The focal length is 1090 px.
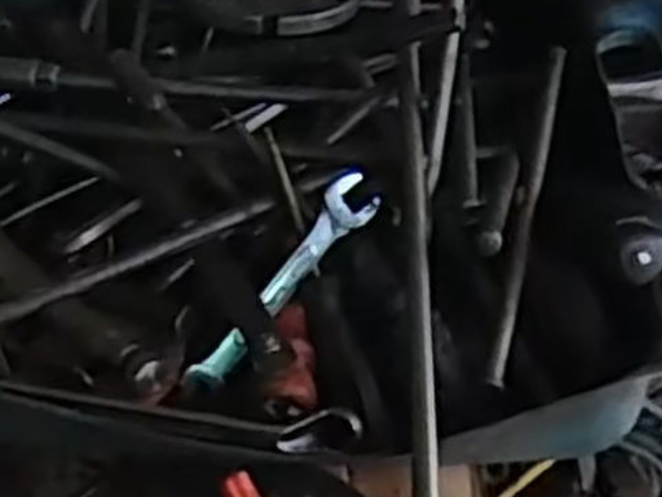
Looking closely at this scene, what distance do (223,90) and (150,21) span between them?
0.331 feet

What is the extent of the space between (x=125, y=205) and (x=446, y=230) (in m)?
0.162

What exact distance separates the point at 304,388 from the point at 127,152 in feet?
0.527

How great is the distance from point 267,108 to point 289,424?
0.204m

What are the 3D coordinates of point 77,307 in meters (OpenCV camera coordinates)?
(-0.116, 0.027, 0.493)

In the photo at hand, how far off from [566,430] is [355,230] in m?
0.121

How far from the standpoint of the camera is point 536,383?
48.2 cm

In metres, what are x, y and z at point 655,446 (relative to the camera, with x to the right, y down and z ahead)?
(0.306, 0.188, 1.049)

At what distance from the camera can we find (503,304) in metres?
0.477

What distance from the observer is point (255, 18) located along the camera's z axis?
59.5 cm

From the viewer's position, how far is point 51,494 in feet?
1.587

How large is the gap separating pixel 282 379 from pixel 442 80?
154 millimetres

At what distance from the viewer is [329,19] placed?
2.023 feet

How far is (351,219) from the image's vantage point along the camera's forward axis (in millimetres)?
478

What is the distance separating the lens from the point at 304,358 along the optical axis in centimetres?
47.3

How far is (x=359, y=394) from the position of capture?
46.7 centimetres

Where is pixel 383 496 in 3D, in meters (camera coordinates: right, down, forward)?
(0.022, 0.107, 0.472)

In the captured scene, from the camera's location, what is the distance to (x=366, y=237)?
479 millimetres
